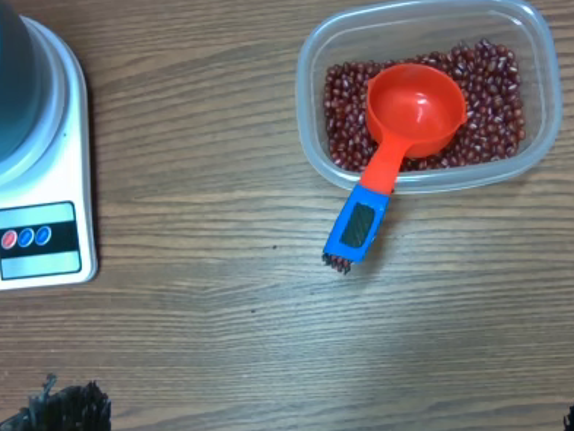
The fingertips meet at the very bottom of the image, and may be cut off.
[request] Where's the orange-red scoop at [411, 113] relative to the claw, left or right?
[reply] Right.
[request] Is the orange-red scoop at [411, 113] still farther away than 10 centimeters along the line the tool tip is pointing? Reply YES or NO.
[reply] YES.
